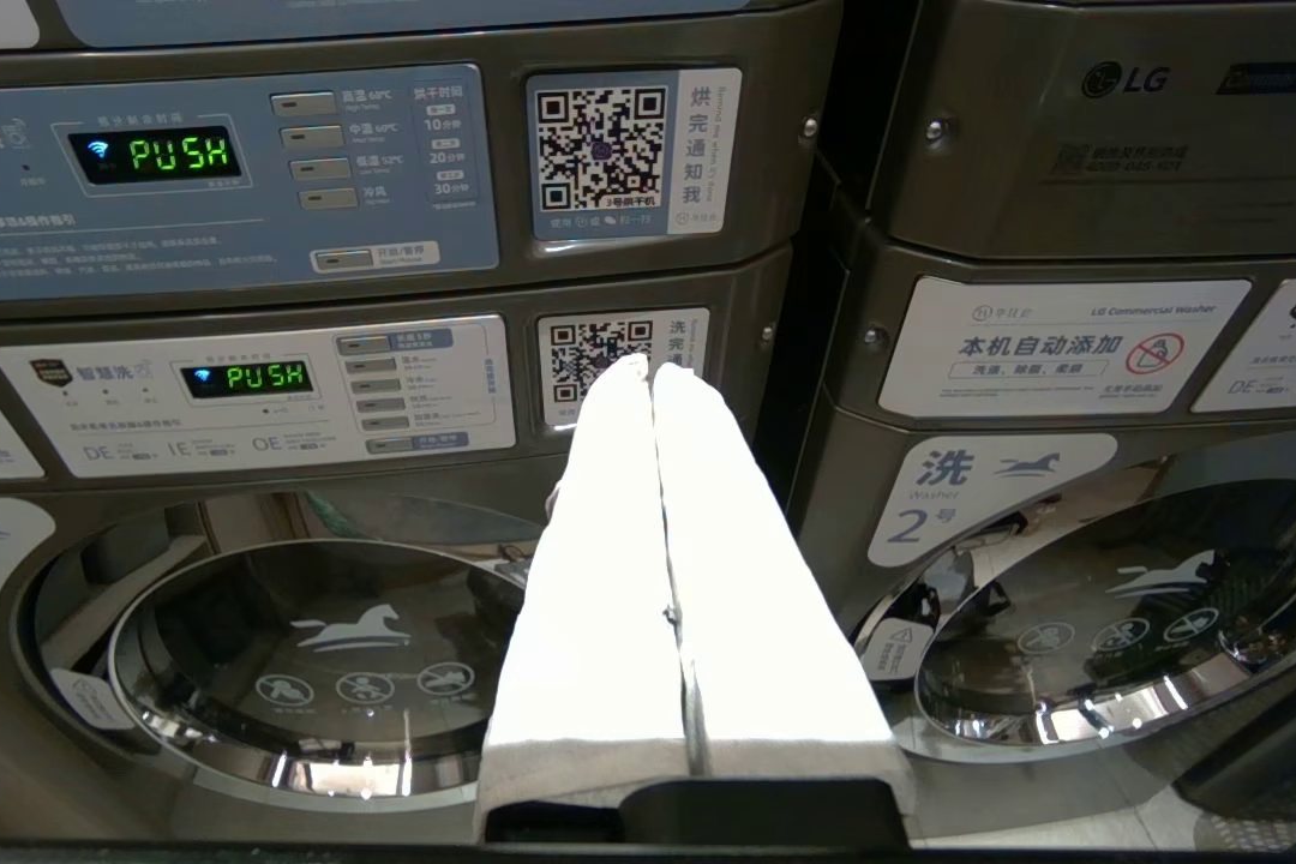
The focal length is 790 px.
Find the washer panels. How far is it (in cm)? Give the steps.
Position in the image: (255, 391)
Opposite edges: (33, 414), (509, 383)
Span in pixels = √((509 - 33)² + (414 - 383)²) = 477 px
True span ≈ 28.8 cm
Depth = focal length × true span / span in pixels = 790 × 28.8 / 477 = 47.7 cm
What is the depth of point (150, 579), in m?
0.613
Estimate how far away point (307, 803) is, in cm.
85.7
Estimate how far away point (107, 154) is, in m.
0.360
